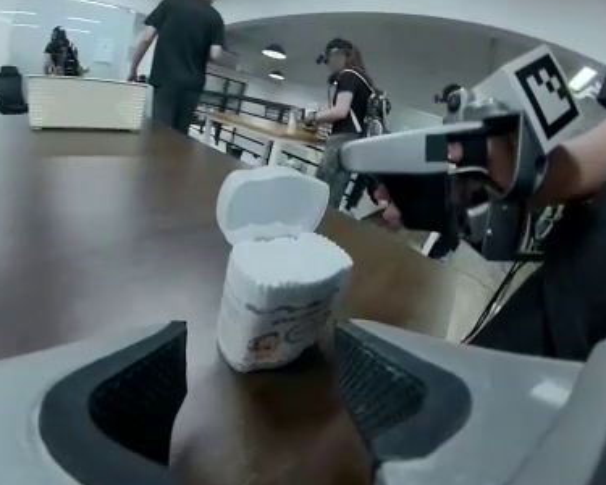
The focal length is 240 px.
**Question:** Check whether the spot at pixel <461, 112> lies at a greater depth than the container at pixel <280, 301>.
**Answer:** yes

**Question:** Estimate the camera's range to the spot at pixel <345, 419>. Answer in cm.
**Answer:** 13.7 cm

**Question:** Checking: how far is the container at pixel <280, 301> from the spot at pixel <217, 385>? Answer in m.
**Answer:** 0.070 m

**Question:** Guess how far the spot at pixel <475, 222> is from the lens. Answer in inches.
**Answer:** 6.7 in

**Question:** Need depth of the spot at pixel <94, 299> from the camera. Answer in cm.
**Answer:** 14.0 cm

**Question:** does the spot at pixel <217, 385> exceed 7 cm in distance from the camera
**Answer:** yes

